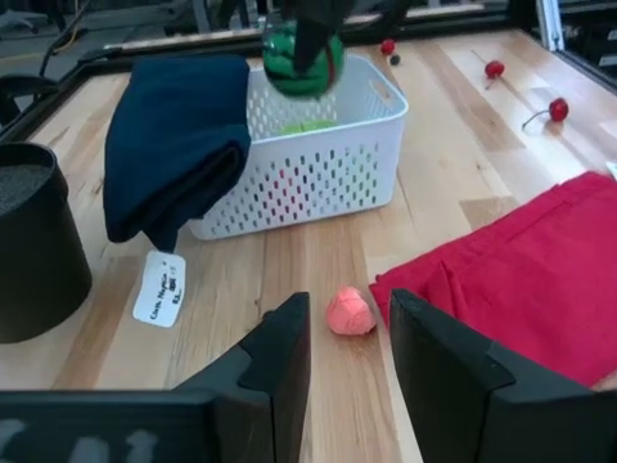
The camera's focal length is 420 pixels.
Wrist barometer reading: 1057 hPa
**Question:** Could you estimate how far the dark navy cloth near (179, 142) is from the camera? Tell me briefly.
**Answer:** I'd say 28.0 centimetres.

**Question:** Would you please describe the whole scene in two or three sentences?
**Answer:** A table holds a white basket with holes in its sides, a dark navy cloth draped against it, and a red cloth lying to the right. A small pinkish-red object sits near the middle, a few cherry-like items are scattered towards the back right, and a dark cylindrical container stands on the left. The black gripper fingers reach in from the bottom, and a blurry green round object appears above the basket.

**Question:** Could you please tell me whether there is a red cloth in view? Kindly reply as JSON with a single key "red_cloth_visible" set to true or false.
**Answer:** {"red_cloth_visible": true}

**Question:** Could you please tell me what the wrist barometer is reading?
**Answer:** The wrist barometer is reading 1057 hPa.

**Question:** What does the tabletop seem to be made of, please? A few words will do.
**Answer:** Light-coloured wood

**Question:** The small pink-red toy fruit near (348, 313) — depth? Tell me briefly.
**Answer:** Looks like 25.5 centimetres.

